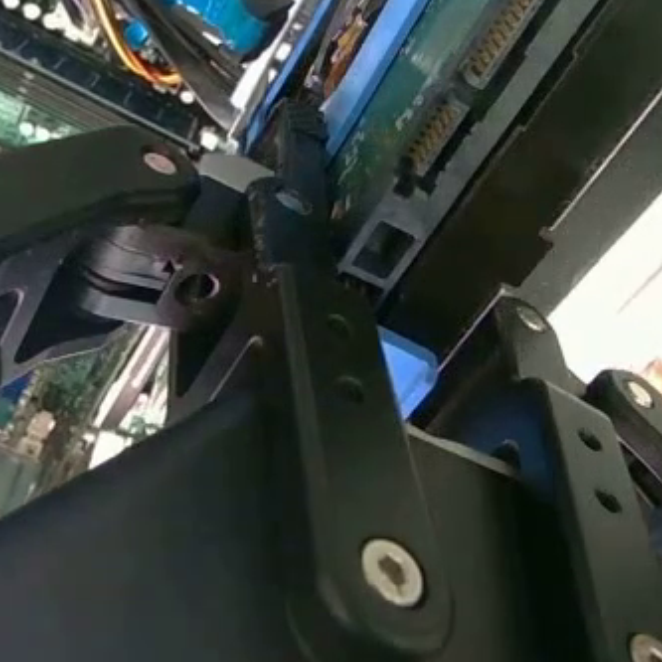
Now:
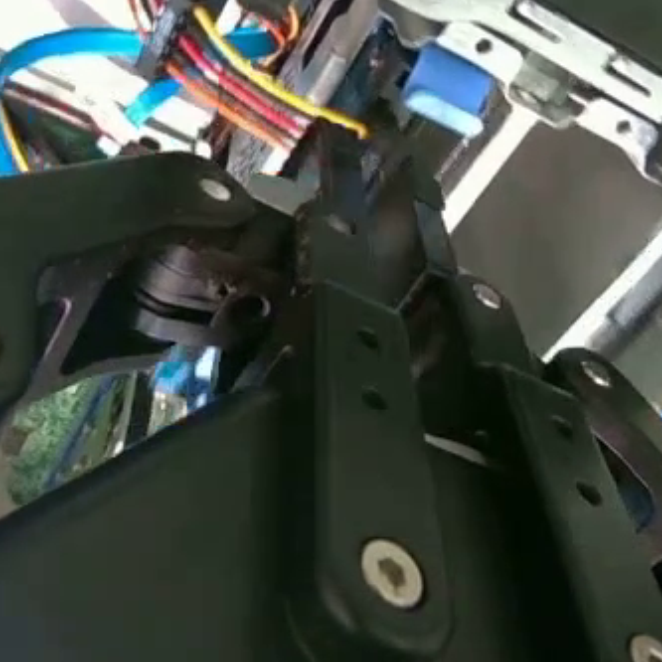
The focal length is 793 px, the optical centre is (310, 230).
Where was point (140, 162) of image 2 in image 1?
on the gripper
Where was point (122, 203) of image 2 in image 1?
on the gripper
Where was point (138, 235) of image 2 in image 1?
on the gripper
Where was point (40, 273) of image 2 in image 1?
on the gripper
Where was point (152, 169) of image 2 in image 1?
on the gripper
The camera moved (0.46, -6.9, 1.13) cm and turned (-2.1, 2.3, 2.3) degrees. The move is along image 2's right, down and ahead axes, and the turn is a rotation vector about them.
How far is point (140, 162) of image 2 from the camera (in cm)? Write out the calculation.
In image 1: it moves with the camera, so can't triangulate
Estimated depth ~ 10.7 cm
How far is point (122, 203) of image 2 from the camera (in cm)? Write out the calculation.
In image 1: it moves with the camera, so can't triangulate
Estimated depth ~ 9.7 cm
